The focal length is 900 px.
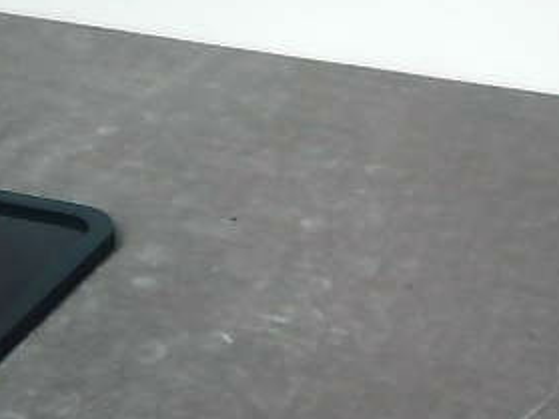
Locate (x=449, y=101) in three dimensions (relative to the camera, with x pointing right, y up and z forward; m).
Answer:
(0.125, 0.080, 0.666)

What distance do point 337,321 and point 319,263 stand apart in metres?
0.052

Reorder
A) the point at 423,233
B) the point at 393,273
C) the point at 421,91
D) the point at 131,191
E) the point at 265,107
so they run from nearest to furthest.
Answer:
the point at 393,273 < the point at 423,233 < the point at 131,191 < the point at 265,107 < the point at 421,91

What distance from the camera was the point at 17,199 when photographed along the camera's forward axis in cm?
47.2

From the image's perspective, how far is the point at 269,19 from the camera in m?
0.737

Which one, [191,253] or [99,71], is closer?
[191,253]

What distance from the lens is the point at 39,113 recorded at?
23.75 inches

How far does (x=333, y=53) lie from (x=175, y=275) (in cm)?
35.3

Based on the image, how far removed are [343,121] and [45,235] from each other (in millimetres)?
241

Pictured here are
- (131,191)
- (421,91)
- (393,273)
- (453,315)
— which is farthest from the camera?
(421,91)

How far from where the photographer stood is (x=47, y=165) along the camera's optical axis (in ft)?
1.749

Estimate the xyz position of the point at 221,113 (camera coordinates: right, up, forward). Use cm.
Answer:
(-3.8, 6.4, 62.0)

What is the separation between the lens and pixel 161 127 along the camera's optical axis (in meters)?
0.592

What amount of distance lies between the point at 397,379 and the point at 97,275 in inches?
5.95

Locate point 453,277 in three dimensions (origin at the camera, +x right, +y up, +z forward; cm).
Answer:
(8.5, -3.3, 43.6)

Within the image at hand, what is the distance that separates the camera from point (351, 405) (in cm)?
34.4

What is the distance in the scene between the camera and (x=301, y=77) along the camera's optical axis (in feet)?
2.279

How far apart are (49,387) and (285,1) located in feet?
1.476

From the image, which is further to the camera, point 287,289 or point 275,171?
point 275,171

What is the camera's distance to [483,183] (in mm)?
538

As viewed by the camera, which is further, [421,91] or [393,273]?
[421,91]

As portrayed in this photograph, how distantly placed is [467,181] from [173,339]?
23.4cm

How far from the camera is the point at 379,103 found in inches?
25.72
